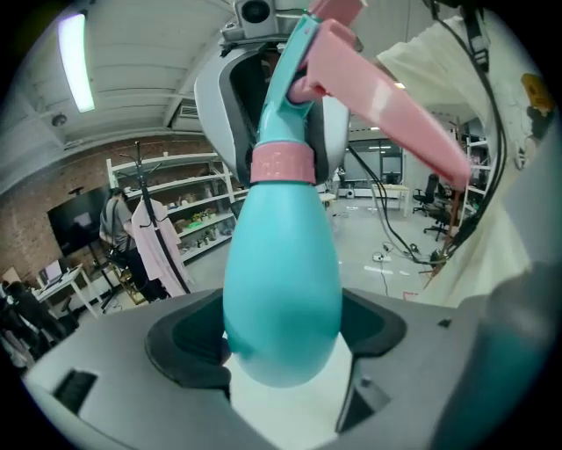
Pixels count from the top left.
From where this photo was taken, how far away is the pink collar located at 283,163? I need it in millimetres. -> Roughly 54 millimetres.
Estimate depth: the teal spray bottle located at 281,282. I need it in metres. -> 0.050 metres or so.
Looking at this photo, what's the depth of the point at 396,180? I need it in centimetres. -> Close to 387.8 centimetres.
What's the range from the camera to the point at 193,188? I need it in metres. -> I'd say 2.393 metres.
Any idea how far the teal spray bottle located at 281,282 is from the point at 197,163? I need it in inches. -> roughly 133.4 inches
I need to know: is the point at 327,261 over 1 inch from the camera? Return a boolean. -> True
